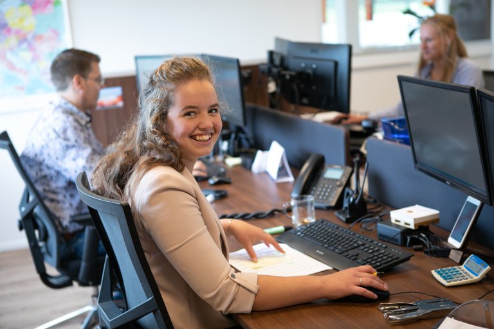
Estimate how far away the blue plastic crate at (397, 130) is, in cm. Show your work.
Opposite edges: (382, 130), (408, 130)
Real size parallel to the image plane ≈ 9.9 cm
Size in the image = 408 − 382 = 26 px
Focal length ≈ 570 px
Depth = focal length × real size / size in the image = 570 × 9.9 / 26 = 217.0 cm
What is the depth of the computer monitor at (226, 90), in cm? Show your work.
Opposite edges: (215, 55), (243, 126)
Real size parallel to the image plane ≈ 39.5 cm
Size in the image = √((243 − 215)² + (126 − 55)²) = 76 px
Depth = focal length × real size / size in the image = 570 × 39.5 / 76 = 296.2 cm
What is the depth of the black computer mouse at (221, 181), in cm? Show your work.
Opposite edges: (207, 181), (231, 179)
Real size parallel to the image plane ≈ 10.9 cm
Size in the image = √((231 − 207)² + (181 − 179)²) = 24 px
Depth = focal length × real size / size in the image = 570 × 10.9 / 24 = 258.9 cm
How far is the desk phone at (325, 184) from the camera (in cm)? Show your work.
Opposite edges: (294, 181), (342, 201)
Real size parallel to the image plane ≈ 20.1 cm
Size in the image = √((342 − 294)² + (201 − 181)²) = 52 px
Depth = focal length × real size / size in the image = 570 × 20.1 / 52 = 220.3 cm
